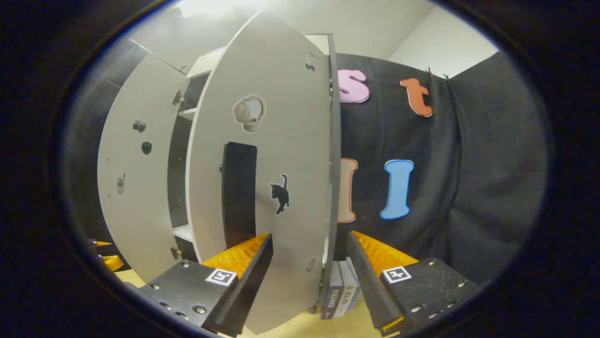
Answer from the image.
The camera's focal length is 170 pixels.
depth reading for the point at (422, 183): 62.1 cm
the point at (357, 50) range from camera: 140.4 cm
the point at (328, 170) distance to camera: 33.0 cm
